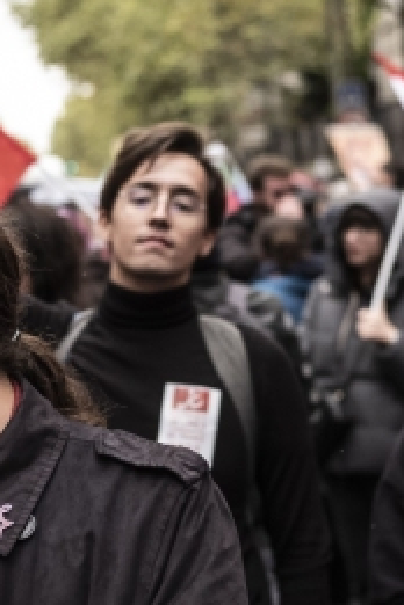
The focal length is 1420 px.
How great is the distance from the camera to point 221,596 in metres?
1.77

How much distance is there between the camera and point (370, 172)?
10432mm

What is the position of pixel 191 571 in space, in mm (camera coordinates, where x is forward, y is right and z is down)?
(1777, -13, 337)

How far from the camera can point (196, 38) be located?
93.4 ft

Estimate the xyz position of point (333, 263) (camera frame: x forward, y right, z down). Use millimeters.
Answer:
(6556, 606, -182)

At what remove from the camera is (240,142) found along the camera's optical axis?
49124 mm

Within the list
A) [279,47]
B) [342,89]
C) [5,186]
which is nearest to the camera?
[5,186]

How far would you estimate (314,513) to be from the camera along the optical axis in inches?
129

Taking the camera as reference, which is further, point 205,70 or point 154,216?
point 205,70

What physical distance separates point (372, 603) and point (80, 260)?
198 cm

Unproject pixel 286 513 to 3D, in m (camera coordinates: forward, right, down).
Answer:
(3.26, 0.19, 0.48)

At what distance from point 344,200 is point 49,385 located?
182 inches

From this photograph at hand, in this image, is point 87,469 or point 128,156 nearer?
point 87,469

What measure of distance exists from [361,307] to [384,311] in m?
0.26

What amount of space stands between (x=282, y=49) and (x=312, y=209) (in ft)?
63.3

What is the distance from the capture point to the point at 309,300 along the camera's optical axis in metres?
6.58

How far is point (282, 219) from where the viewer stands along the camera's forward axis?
311 inches

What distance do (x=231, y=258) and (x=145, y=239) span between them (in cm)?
457

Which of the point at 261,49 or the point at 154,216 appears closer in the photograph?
the point at 154,216

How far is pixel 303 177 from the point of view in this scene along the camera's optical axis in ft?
41.0

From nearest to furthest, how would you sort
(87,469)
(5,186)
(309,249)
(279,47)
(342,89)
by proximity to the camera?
(87,469)
(5,186)
(309,249)
(342,89)
(279,47)

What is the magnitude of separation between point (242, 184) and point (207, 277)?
5.42 metres

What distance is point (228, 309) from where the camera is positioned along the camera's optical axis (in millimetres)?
4203
